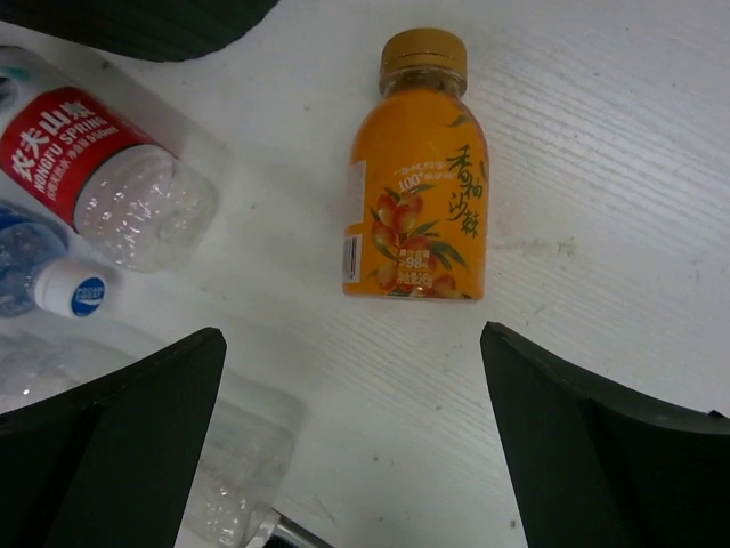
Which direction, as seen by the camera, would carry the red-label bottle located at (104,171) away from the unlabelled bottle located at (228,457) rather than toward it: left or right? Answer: left
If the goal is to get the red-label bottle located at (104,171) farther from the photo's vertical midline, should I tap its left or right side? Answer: right
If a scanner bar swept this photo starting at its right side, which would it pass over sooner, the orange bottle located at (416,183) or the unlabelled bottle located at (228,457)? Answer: the orange bottle
